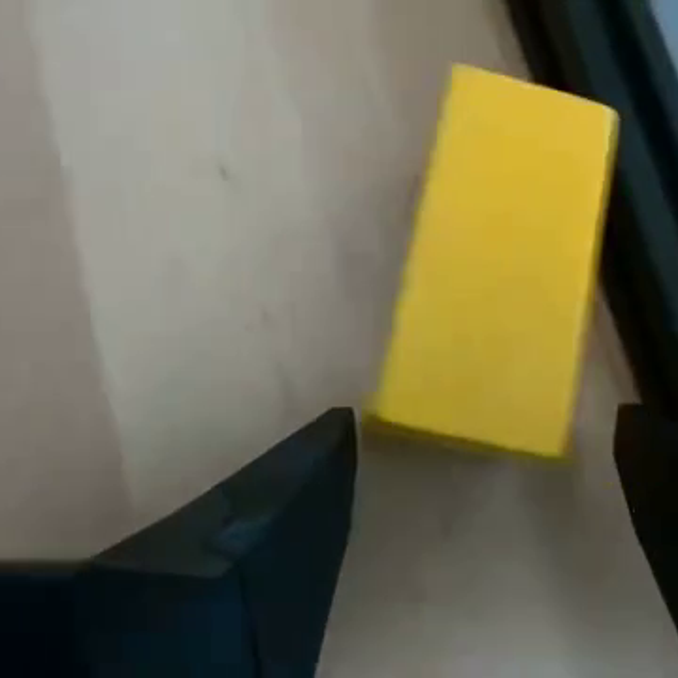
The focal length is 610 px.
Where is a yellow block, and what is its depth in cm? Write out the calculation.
Position in the image: (498, 266)
Edges: (464, 441), (549, 89)
Span in the image = sqrt((549 - 464)^2 + (441 - 89)^2) = 362 px
Physical span ≈ 5.7 cm
Depth = focal length * physical span / span in the image = 610 * 5.7 / 362 = 9.6 cm
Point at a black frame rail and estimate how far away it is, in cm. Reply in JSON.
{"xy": [667, 283], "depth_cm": 11.4}
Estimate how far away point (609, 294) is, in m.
0.126
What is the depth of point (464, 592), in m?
0.113
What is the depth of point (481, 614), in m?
0.113
